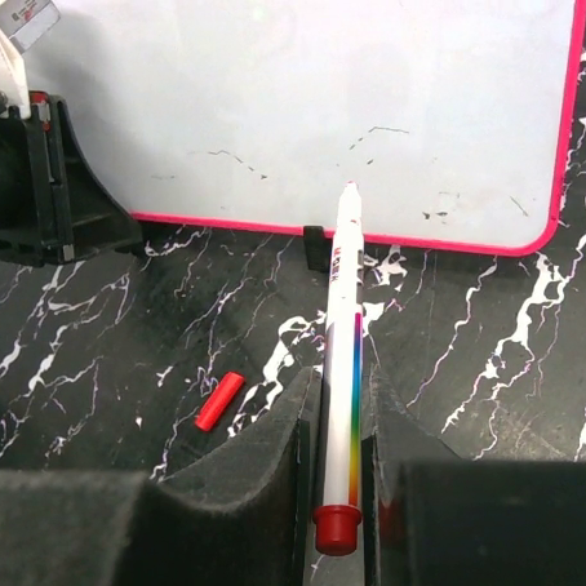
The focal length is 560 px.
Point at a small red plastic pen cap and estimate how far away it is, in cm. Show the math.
Position in the image: (231, 381)
Endpoints: (199, 428), (237, 374)
Size in the image = sqrt((237 - 199)^2 + (428 - 374)^2) = 66 px
Real size ≈ 4.2 cm
Distance from the camera = focal length * real size / size in the image = 560 * 4.2 / 66 = 35.6 cm
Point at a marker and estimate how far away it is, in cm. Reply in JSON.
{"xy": [337, 515], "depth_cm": 11.0}
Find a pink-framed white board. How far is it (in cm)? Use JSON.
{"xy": [251, 102], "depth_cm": 32.8}
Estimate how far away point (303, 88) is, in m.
0.314
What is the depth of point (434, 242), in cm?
35.0
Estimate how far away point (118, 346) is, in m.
0.407
